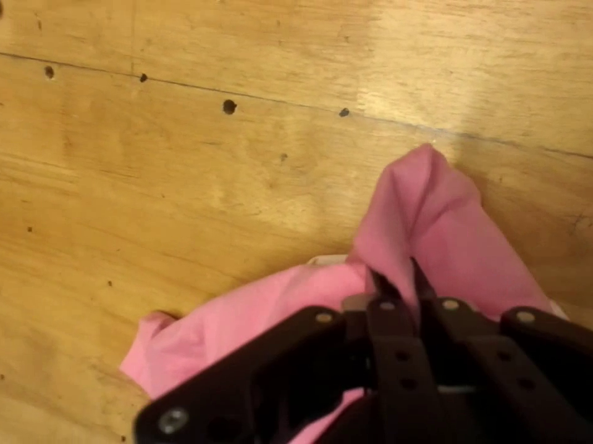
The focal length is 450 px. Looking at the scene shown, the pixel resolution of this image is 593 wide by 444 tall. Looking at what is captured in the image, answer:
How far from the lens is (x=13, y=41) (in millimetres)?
359

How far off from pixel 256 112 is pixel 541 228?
0.178 meters

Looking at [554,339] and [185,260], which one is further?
[185,260]

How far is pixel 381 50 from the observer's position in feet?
0.812

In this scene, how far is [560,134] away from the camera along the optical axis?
0.220 m

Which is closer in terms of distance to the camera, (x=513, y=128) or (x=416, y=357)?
(x=416, y=357)

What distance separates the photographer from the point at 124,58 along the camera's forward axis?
0.319 m

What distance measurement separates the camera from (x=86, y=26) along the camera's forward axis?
0.327 metres

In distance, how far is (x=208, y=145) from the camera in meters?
0.306

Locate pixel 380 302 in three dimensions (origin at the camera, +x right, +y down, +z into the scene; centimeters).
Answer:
(2.4, 2.3, 12.9)

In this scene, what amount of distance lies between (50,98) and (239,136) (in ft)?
0.553

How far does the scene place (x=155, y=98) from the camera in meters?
0.315

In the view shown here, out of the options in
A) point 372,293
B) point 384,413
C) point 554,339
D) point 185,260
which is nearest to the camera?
point 384,413

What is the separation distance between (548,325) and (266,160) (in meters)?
0.206

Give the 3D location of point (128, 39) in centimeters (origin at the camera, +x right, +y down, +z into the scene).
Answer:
(-11.4, -12.5, 31.4)

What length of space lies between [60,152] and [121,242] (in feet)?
0.285

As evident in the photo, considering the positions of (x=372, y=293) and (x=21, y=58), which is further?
(x=21, y=58)

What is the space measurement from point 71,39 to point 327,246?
0.241 metres

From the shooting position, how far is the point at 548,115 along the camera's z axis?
8.69 inches

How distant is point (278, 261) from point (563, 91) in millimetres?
188

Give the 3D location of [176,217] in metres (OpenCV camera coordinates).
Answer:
(-0.086, -0.003, 0.329)

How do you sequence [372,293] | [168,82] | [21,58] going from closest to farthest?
[372,293], [168,82], [21,58]

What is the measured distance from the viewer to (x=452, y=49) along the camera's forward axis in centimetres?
23.3
